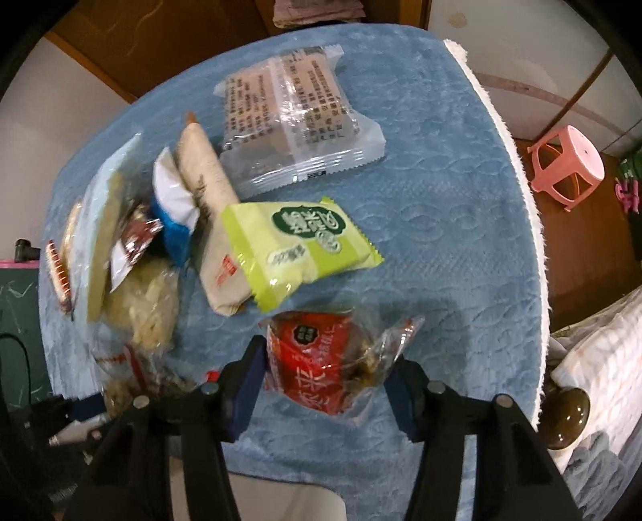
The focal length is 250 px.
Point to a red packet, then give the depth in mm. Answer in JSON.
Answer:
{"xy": [313, 361], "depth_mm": 91}

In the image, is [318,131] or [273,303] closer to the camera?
[273,303]

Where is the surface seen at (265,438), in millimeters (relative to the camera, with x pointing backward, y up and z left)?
(-131, -106, 36)

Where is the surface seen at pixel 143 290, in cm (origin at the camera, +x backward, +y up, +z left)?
(-12.5, -0.9, 11.2)

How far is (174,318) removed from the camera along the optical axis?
139 mm

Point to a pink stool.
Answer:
(566, 168)

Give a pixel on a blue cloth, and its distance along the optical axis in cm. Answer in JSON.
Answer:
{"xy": [441, 209], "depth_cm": 12.8}

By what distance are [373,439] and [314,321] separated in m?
0.089

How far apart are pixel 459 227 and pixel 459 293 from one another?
39mm

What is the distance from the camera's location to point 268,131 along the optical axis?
0.112 metres

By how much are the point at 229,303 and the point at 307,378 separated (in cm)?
6.3

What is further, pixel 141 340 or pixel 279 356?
pixel 141 340

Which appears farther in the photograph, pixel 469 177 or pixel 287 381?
pixel 469 177

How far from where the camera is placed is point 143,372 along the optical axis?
5.40 inches

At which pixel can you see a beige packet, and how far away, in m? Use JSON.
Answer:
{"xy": [209, 209], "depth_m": 0.114}

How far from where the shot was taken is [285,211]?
102 mm

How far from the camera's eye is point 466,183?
126mm

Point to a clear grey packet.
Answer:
(297, 116)

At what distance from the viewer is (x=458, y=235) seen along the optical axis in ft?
0.410

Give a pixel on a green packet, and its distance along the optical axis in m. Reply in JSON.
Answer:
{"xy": [297, 245], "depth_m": 0.095}

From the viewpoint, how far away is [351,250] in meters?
0.115

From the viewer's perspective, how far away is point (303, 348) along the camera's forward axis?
9.3 centimetres

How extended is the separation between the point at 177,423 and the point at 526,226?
0.682ft
